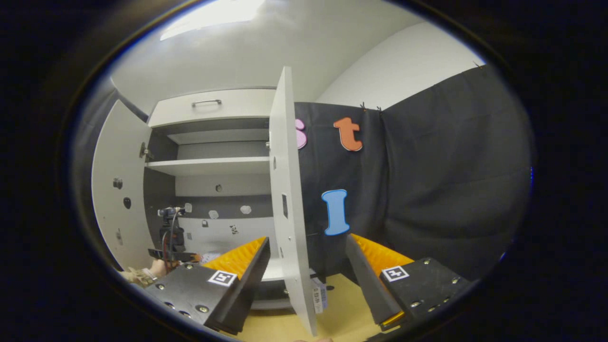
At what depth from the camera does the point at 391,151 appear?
88.8 centimetres

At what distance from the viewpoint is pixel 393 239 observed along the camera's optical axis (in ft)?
2.583

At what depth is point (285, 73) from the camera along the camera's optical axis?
227 mm

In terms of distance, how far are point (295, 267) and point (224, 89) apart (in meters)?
0.638

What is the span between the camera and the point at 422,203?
64.6cm

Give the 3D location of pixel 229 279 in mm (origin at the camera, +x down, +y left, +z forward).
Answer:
(69, 44, 60)

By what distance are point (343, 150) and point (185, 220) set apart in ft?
3.233

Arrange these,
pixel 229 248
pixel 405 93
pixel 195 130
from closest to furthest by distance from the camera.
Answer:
pixel 195 130 → pixel 229 248 → pixel 405 93

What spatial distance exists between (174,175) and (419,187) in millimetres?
1273

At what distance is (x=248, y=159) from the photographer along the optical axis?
0.438m

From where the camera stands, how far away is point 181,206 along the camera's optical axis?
0.547 metres

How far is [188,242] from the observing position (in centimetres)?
52.2

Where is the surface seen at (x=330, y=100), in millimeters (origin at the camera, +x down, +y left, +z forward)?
(-1130, -354, 1809)

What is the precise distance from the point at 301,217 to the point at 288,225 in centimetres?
4.5

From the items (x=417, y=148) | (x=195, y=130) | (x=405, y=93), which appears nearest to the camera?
(x=195, y=130)

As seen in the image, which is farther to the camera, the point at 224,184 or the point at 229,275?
the point at 224,184

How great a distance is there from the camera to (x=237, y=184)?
668 millimetres

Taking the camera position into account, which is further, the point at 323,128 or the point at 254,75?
the point at 254,75

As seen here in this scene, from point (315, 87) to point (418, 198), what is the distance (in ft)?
6.870

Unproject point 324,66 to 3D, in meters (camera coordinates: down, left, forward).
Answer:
(-1.560, -0.254, 1.451)

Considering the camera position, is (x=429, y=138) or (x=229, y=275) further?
(x=429, y=138)

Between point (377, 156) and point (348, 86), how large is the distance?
1.212 m

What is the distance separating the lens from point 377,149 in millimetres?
909
